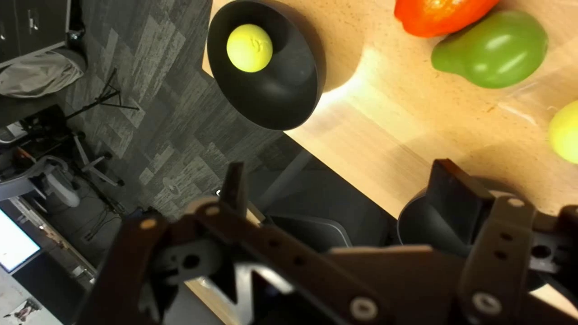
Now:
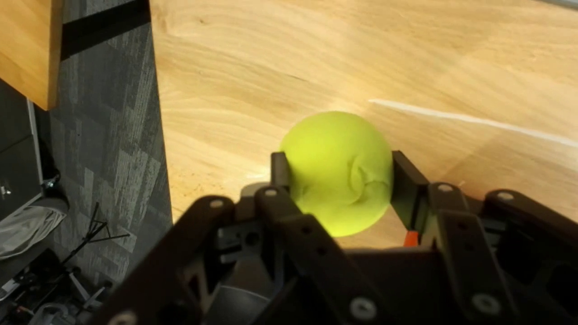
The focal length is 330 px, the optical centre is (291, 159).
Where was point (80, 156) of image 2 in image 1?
[109, 15]
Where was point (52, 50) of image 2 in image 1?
out of view
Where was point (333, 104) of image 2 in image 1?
out of view
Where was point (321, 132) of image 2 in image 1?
out of view
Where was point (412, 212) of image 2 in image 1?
out of view
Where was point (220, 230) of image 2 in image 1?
on the gripper
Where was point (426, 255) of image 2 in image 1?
on the gripper
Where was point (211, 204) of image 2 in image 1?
on the gripper
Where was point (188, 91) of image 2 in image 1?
out of view
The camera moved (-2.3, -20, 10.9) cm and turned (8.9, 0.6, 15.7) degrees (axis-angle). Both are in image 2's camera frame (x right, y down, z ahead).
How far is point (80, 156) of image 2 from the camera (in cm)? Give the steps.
Same point in image 1: (109, 15)
Lens distortion: small
With the camera's turn undone = (109, 15) rotated by (-8.9, -0.6, -15.7) degrees = (88, 123)
Disparity in y = 123 − 156 = -33 px
Pixels from centre = 123 − 159 = -36 px
Depth = (focal length × move down − pixels from centre × move ahead) / disparity = (330 × (-20) − (-36) × 10.9) / (-33) = (-6600 − (-392.4)) / (-33) = -6207.6 / (-33) = 188.1 cm
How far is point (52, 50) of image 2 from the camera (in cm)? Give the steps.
Same point in image 1: out of view, so can't triangulate
Depth by eye ≈ 52.0 cm
